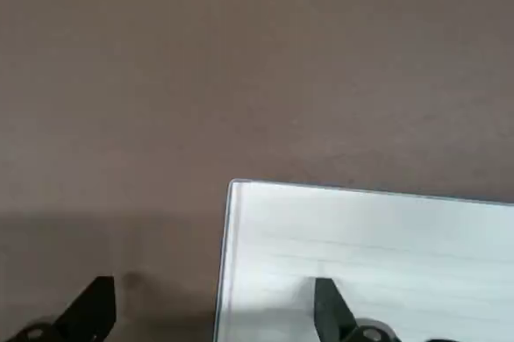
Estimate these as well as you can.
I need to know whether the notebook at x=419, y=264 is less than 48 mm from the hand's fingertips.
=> no
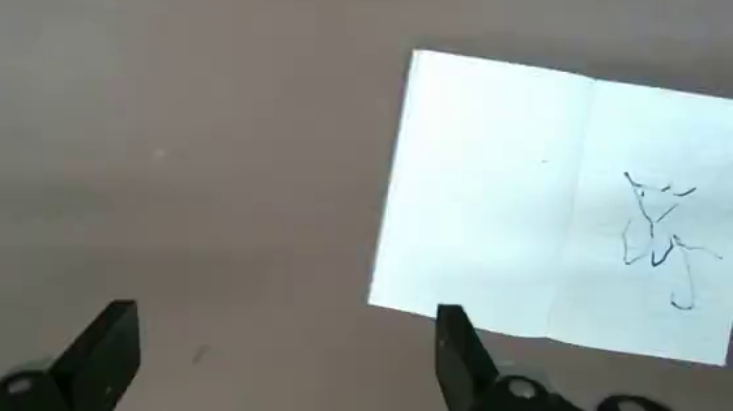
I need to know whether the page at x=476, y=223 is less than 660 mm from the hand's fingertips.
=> yes
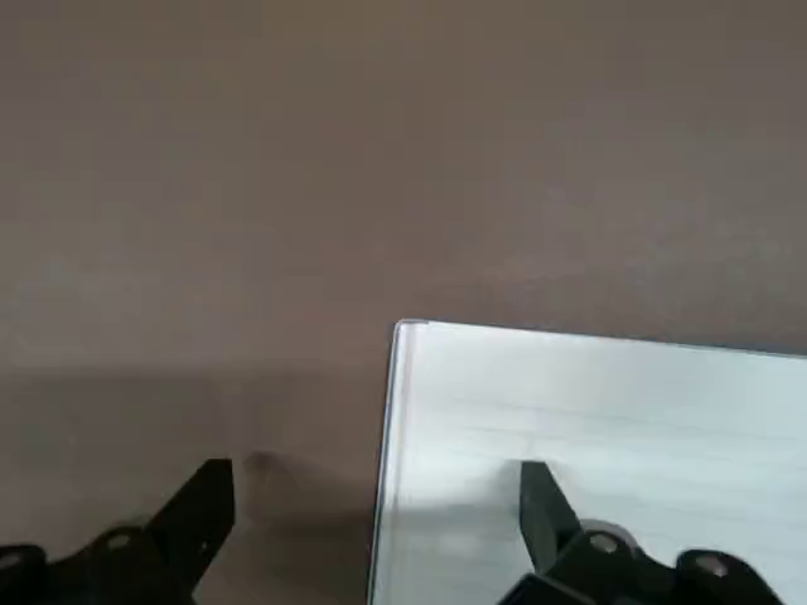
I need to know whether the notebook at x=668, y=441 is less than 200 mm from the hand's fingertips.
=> yes
